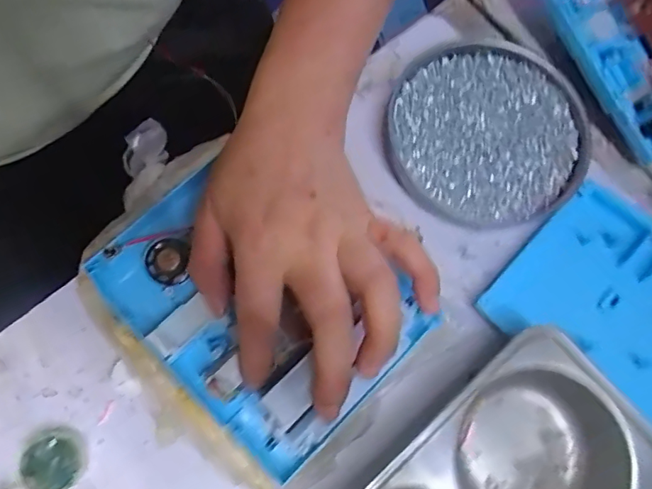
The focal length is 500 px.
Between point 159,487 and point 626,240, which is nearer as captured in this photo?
point 159,487

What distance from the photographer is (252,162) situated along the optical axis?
0.250 meters

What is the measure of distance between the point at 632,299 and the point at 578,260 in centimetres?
4.0

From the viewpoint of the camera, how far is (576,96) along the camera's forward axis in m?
0.359

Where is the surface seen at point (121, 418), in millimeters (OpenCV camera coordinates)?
(-125, 107, 294)

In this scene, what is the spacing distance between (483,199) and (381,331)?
153mm

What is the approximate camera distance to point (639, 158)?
0.364 metres

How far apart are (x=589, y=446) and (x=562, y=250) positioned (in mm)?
126

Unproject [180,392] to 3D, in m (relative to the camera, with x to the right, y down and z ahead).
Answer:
(-0.079, 0.080, 0.262)

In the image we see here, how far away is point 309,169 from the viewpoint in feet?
0.828

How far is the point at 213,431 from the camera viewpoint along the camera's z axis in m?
0.260

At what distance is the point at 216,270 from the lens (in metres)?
0.258

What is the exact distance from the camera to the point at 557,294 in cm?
33.2

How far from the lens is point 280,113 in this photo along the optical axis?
256 millimetres

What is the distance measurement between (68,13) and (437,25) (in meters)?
0.259

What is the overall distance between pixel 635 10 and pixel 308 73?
264 millimetres

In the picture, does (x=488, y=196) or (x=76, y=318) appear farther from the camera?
(x=488, y=196)

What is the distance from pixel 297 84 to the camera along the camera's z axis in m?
0.259

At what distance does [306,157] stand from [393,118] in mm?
122

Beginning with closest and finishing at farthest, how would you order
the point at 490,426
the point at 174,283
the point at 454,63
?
the point at 174,283, the point at 490,426, the point at 454,63

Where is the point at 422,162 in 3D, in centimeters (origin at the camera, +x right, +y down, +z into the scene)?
(6.5, -5.6, 34.5)

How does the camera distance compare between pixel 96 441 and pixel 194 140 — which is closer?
pixel 96 441

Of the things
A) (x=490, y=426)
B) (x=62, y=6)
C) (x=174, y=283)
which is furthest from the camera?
(x=490, y=426)
